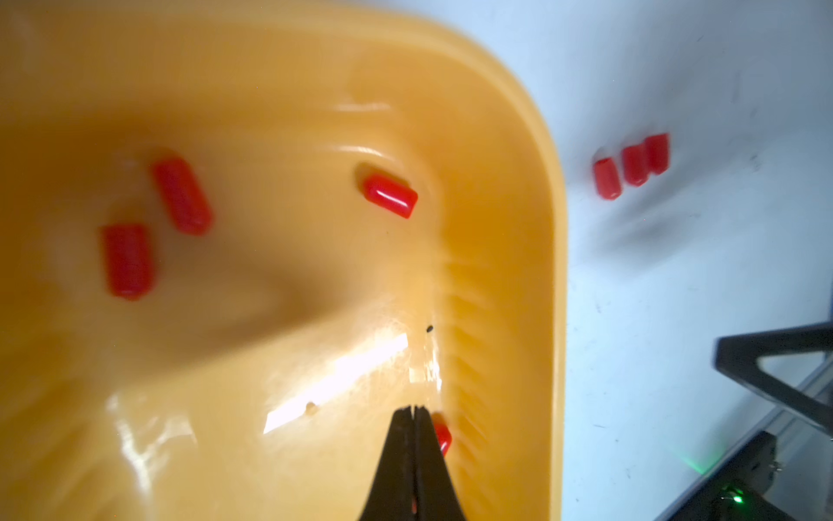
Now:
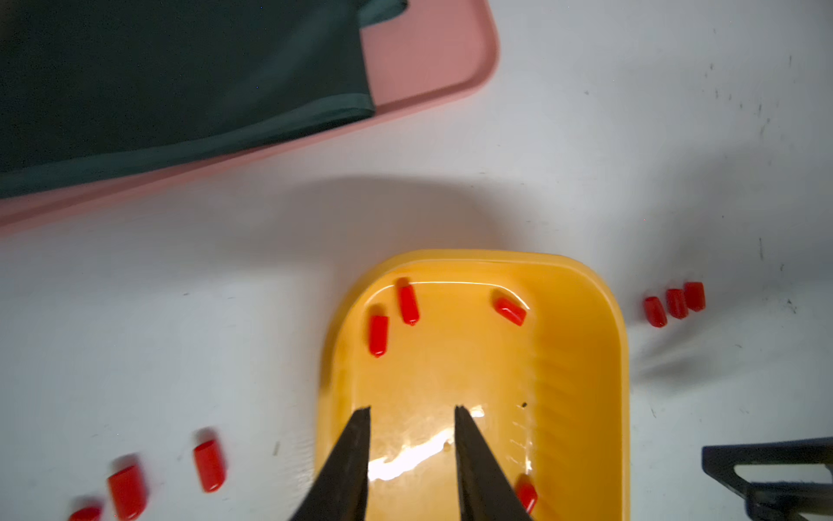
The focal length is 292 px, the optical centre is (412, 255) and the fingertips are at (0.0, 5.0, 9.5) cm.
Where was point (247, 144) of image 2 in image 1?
out of view
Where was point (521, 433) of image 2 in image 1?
[426, 367]
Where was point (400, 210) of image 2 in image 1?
out of view
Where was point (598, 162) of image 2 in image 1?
out of view
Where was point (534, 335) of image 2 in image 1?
[436, 226]
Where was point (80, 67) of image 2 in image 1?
out of view
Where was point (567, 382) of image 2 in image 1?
[480, 290]
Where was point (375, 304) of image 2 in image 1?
[108, 202]
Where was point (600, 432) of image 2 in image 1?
[524, 359]
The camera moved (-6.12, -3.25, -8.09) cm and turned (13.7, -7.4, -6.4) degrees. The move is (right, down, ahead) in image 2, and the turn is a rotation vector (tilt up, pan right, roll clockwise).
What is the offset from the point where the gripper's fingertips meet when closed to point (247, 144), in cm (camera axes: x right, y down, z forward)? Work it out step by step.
Same point in image 1: out of view, so can't triangulate
Estimated depth ≈ 16.6 cm
Right of the camera ≈ -9.4 cm
Down from the camera ≈ -5.9 cm
From the fingertips = (right, down, depth) − fingertips = (-9.4, -5.9, 16.6) − (0.0, 5.0, 9.5) = (-9.4, -10.9, 7.1) cm
Would closing now pinch that exact spot? no
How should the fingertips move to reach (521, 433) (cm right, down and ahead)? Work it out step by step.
Same point in image 1: (426, 367)
Lens distortion: small
With the camera's turn undone = (426, 367) rotated by (-13.7, 7.4, 6.4) degrees = (450, 463)
Parallax in x = 450 − 521 = -71 px
Pixels from centre = 450 − 412 = 38 px
Depth = (focal length × move right − pixels from centre × move ahead) / parallax = (292 × (-6.12) − 38 × (-8.09)) / (-71) = (-1787.04 − (-307.42)) / (-71) = -1479.62 / (-71) = 20.8 cm
Right of the camera ≈ 7.8 cm
Down from the camera ≈ 11.9 cm
From the fingertips = (right, down, depth) − fingertips = (7.8, 11.9, 20.8) − (0.0, 5.0, 9.5) = (7.8, 6.9, 11.3) cm
Would closing now pinch that exact spot? no
